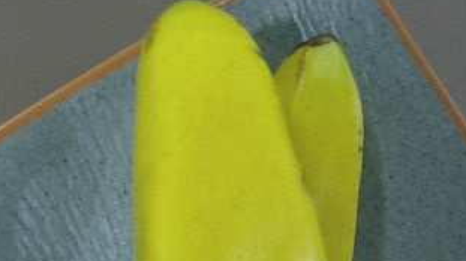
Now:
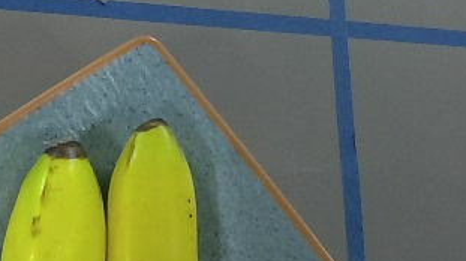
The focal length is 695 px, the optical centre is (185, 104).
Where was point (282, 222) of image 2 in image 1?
out of view
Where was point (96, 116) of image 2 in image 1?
[271, 28]
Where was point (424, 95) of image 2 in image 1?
out of view
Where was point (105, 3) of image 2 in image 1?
out of view
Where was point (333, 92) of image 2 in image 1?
out of view
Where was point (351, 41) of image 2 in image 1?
out of view
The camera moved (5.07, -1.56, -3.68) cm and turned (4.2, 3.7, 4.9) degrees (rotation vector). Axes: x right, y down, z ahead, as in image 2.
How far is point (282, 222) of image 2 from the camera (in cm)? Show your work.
In image 1: out of view, so can't triangulate
Estimated depth ≈ 30.0 cm
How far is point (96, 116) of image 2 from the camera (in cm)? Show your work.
In image 1: (271, 28)
Lens distortion: small
With the camera's turn undone = (271, 28) rotated by (-4.2, -3.7, -4.9) degrees = (221, 74)
Parallax in x = 221 - 96 = 125 px
Pixels from centre = 221 - 185 = 36 px
Depth = (focal length * move right - pixels from centre * move ahead) / parallax = (695 * 5.07 - 36 * (-3.68)) / 125 = (3523.65 - (-132.48)) / 125 = 3656.13 / 125 = 29.2 cm
